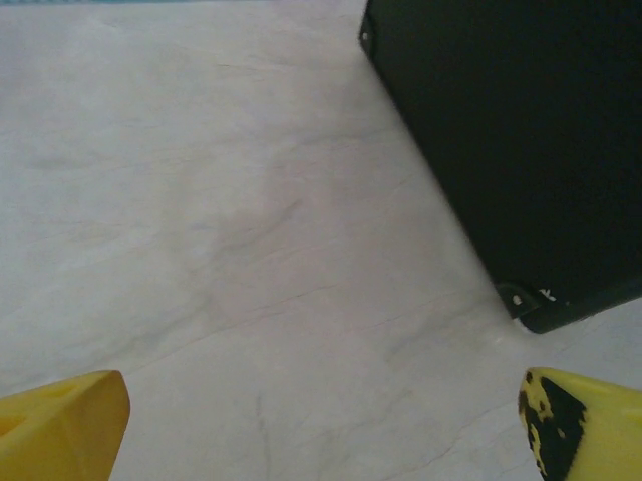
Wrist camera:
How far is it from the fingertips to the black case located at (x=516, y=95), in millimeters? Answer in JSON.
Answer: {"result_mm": 195}
